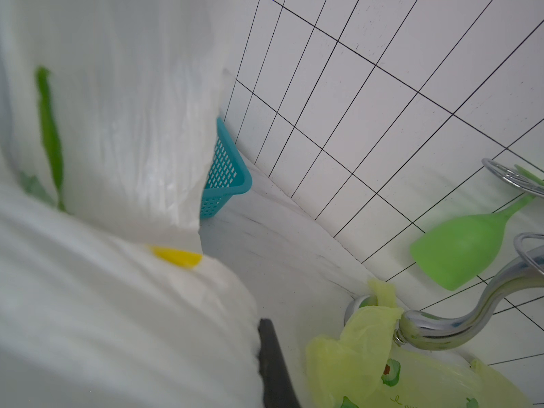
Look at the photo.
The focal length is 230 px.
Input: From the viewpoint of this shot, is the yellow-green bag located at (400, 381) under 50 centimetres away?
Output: Yes
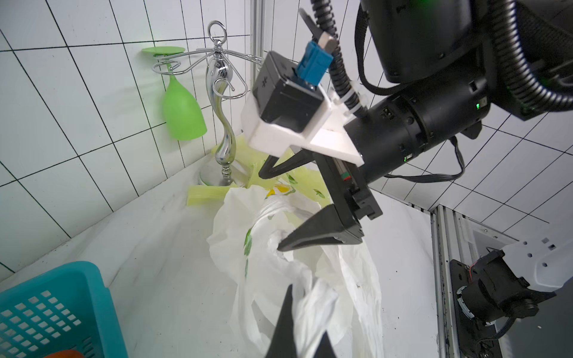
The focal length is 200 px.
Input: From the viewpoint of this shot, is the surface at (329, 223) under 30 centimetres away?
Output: Yes
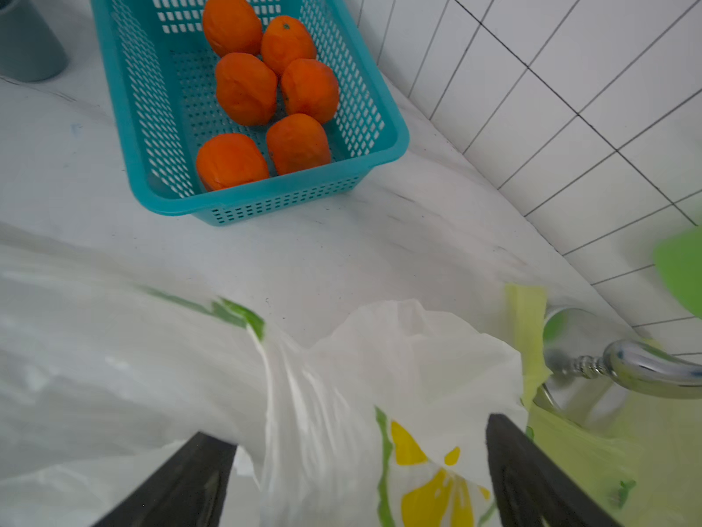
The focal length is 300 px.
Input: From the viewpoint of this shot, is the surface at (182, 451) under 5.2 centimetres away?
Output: No
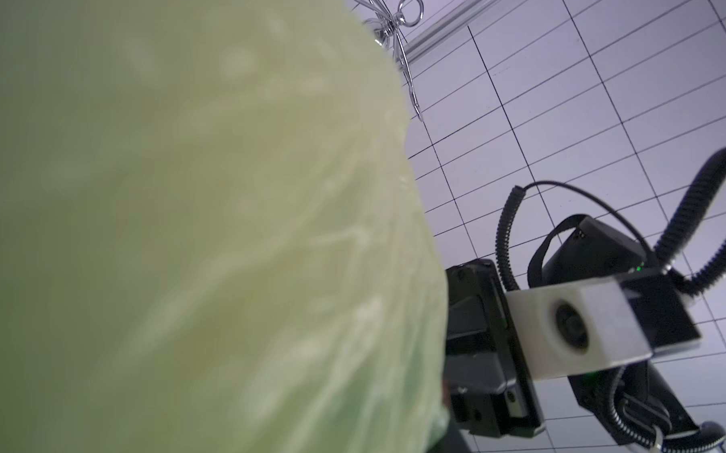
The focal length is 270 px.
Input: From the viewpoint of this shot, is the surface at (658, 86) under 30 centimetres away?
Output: No
